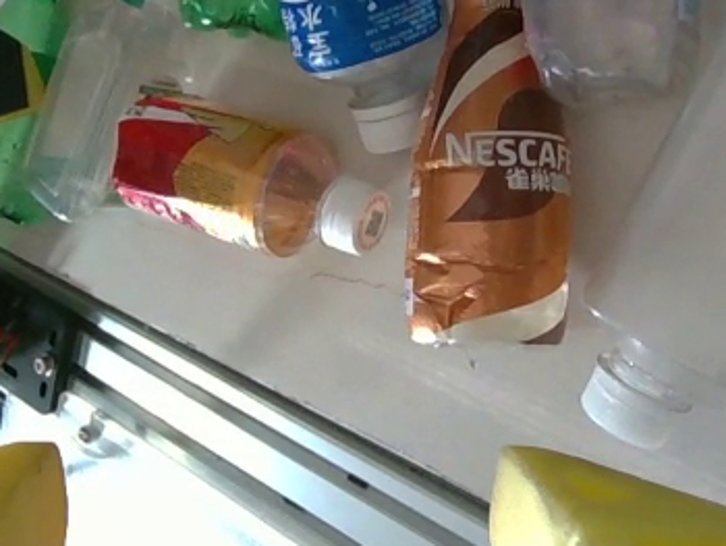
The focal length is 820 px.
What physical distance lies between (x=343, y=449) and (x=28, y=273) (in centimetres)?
25.0

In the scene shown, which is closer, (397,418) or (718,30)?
(718,30)

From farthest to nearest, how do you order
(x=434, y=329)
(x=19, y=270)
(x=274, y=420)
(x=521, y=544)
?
(x=19, y=270)
(x=274, y=420)
(x=434, y=329)
(x=521, y=544)

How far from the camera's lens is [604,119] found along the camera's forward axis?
1.037 ft

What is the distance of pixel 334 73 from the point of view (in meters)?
0.32

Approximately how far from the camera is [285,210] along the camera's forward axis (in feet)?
1.12

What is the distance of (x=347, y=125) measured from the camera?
374 mm

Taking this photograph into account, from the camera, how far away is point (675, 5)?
0.27 metres

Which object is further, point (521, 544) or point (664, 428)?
point (664, 428)

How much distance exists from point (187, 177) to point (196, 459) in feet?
0.57

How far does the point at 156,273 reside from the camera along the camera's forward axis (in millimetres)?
451

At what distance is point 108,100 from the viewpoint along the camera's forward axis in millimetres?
397

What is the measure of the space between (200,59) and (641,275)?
0.26 meters

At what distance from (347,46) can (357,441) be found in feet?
0.61

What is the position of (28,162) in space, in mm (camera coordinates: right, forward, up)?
(-180, 418, 58)

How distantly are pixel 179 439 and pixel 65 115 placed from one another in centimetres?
18.8

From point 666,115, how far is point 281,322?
0.20 metres

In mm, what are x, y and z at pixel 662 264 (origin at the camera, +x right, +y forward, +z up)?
(91, 263, 3)

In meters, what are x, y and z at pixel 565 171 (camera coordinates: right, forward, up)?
(0.071, 0.298, 0.037)

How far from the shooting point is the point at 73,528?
0.52 meters

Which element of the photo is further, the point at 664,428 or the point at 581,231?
the point at 581,231

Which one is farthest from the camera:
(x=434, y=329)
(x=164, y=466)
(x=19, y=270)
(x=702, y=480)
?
(x=19, y=270)

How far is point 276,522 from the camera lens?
0.42 metres
